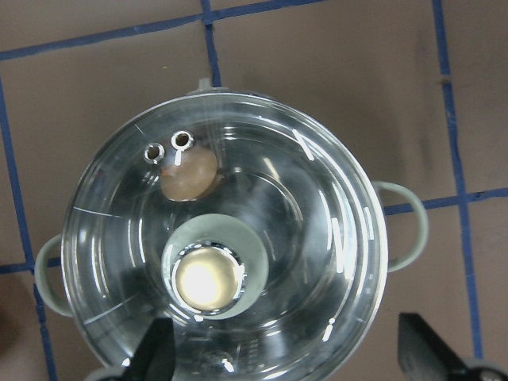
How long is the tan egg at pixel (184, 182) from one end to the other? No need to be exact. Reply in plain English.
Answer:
Lengthwise, the tan egg at pixel (184, 182) comes in at around 6cm.
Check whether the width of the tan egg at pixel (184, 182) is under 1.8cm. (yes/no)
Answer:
No.
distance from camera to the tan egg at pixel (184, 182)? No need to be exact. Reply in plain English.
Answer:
The depth at the tan egg at pixel (184, 182) is 33cm.
